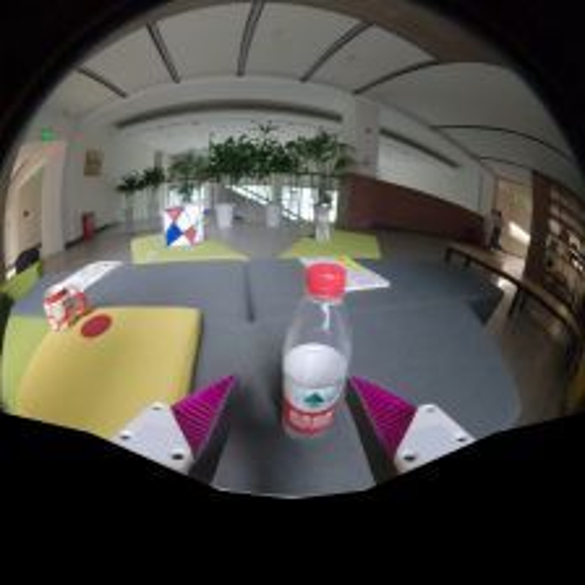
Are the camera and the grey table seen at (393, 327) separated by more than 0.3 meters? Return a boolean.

true

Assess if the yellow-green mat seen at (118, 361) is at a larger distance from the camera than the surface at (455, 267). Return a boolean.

false

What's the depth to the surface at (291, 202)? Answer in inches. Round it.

approximately 219 inches

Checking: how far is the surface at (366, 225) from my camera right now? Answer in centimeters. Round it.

approximately 466 centimeters

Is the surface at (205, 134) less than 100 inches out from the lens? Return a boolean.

false

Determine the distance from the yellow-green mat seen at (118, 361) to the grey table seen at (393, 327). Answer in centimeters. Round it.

approximately 59 centimeters

